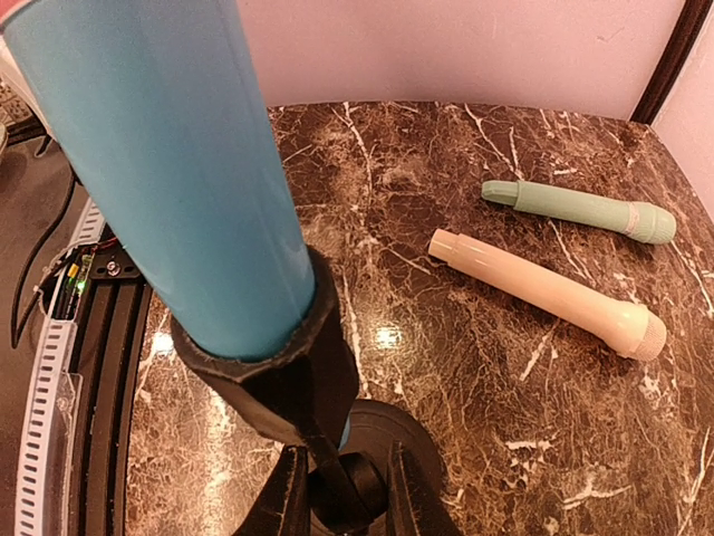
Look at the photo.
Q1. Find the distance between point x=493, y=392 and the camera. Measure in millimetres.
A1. 276 mm

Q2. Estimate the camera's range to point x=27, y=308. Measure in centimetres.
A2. 30.5 cm

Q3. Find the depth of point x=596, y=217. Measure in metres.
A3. 0.338 m

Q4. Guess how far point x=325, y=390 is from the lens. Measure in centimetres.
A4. 8.7 cm

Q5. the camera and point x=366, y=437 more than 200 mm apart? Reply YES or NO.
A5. YES

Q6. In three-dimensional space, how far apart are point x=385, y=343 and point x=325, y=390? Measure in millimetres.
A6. 218 mm

